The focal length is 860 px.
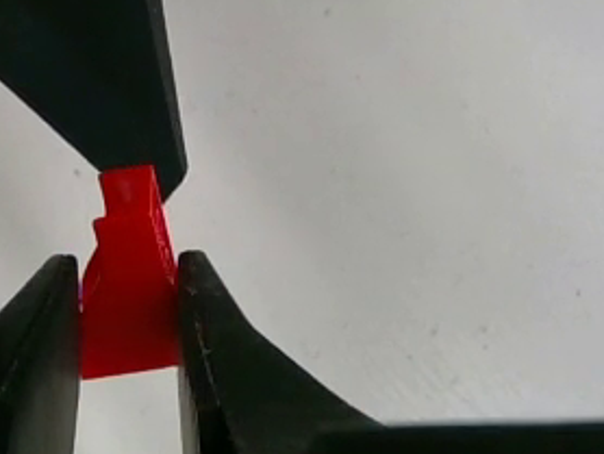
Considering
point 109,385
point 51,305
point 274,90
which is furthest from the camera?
point 274,90

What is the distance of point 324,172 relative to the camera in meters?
0.40

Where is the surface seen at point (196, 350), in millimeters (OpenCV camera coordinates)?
(-13, 15, 102)

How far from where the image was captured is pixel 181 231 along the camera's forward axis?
0.39 meters

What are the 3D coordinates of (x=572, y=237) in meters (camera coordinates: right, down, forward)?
(0.115, 0.004, 0.394)

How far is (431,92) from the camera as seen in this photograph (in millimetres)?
415

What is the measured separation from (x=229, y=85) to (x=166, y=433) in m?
0.16

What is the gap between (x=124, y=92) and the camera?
180 millimetres

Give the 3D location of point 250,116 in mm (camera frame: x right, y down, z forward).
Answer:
(-25, -53, 406)

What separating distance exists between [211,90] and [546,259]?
16.7 cm

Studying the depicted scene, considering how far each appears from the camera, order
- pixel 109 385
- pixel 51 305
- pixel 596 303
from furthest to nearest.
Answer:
1. pixel 596 303
2. pixel 109 385
3. pixel 51 305

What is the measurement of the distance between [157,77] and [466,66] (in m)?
0.27

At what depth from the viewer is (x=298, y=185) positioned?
39.5 cm

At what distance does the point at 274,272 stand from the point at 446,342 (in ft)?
0.25

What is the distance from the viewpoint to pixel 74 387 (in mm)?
139

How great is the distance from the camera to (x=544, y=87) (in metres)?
0.42

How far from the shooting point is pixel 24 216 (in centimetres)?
38.3

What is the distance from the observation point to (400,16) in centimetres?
43.0

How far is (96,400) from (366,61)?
0.661 feet

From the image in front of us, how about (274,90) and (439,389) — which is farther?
(274,90)

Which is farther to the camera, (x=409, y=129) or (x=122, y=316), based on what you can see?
(x=409, y=129)

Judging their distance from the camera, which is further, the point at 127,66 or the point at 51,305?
the point at 127,66

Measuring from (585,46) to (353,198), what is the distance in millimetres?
138
